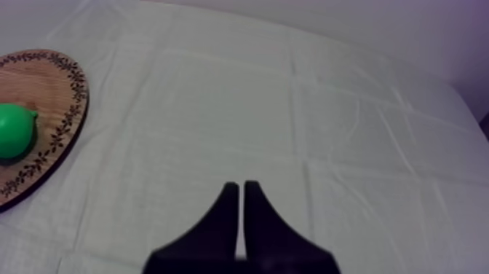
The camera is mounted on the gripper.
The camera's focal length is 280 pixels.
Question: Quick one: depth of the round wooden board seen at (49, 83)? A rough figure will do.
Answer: 34 cm

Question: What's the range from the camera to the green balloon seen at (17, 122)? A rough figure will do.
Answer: 24 cm

